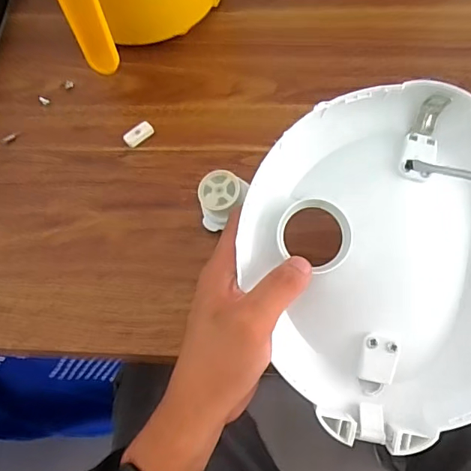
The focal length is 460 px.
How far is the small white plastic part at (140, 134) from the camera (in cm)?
40.2
